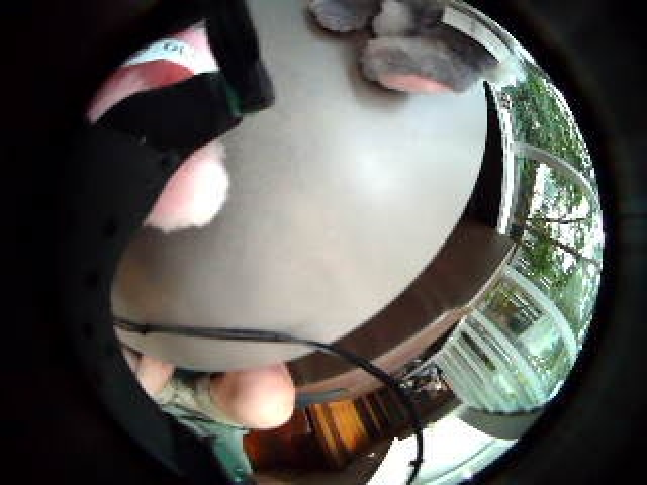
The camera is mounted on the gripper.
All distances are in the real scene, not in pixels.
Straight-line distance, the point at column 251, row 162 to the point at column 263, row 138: 1.6 cm.
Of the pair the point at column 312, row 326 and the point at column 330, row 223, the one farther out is the point at column 312, row 326.
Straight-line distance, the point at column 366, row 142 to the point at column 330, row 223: 6.5 cm.
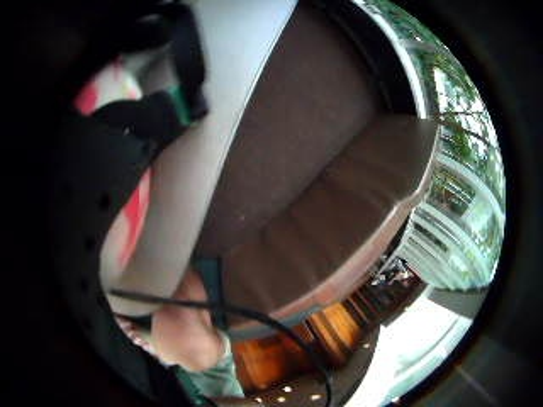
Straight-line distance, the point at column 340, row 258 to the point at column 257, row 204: 42.7 cm.
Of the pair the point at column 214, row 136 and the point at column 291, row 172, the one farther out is the point at column 291, row 172.
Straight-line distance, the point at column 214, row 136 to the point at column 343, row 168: 64.8 cm.
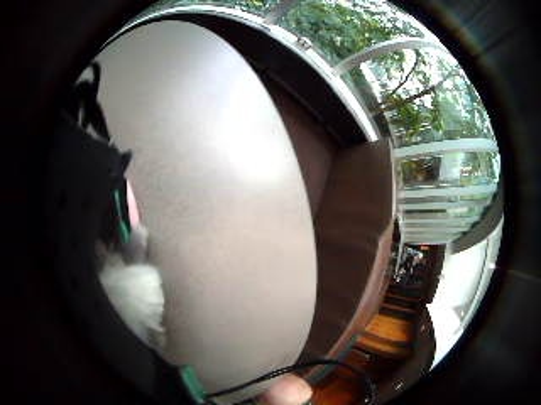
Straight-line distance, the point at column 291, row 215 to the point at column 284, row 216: 0.7 cm.
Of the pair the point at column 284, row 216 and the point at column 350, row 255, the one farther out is the point at column 350, row 255.
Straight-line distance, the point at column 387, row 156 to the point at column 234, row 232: 91.2 cm.
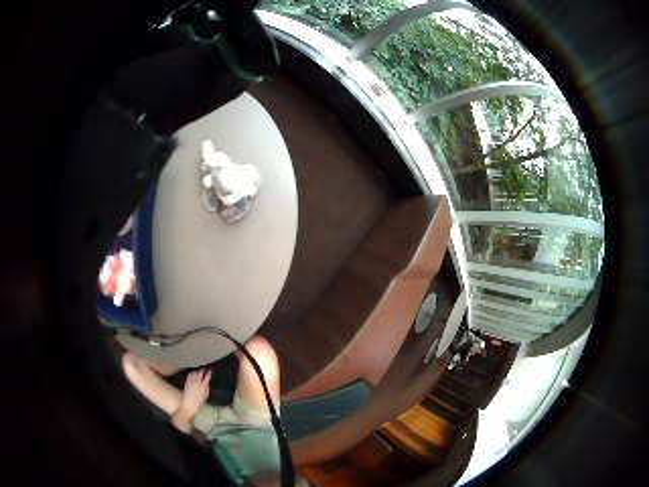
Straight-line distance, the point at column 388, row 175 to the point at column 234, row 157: 116.4 cm.
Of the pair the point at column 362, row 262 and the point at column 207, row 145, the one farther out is the point at column 362, row 262.
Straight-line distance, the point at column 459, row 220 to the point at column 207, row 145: 208.2 cm.
